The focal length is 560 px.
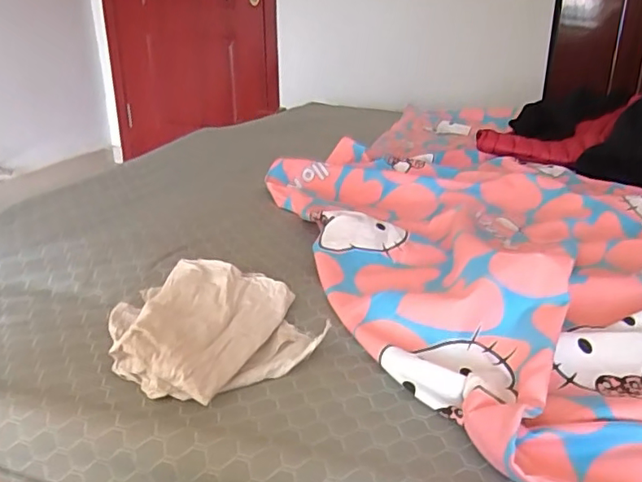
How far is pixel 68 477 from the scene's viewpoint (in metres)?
0.57

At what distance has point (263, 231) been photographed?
101.6 centimetres

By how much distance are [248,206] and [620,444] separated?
816mm

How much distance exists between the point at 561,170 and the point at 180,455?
3.491 ft

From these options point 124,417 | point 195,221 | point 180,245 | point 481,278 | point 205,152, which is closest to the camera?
point 124,417

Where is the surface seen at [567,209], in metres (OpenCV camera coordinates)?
(0.452, -0.058, 1.008)

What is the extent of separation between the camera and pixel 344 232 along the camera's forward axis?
2.838 feet

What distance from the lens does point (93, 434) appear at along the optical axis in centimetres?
56.7

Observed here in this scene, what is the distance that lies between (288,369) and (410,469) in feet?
0.63

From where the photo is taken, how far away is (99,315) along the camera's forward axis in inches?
30.71

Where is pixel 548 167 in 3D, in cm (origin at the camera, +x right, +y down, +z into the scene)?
(52.9, -17.2, 128.3)

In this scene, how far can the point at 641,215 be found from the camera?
0.98m

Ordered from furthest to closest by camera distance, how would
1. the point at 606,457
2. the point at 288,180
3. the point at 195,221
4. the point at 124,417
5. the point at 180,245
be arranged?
the point at 288,180, the point at 195,221, the point at 180,245, the point at 124,417, the point at 606,457

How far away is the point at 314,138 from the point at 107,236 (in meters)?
0.91

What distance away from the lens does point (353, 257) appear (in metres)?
0.84

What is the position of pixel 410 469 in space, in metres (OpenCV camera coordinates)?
(0.081, 0.205, 0.504)

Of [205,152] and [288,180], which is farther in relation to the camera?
[205,152]

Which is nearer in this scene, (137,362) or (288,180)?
(137,362)

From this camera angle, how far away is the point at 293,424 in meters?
0.56

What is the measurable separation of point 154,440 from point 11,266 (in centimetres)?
47.6

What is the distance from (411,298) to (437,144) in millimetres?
1063

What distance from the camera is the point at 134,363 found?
60.2cm

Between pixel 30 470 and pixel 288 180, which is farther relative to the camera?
pixel 288 180
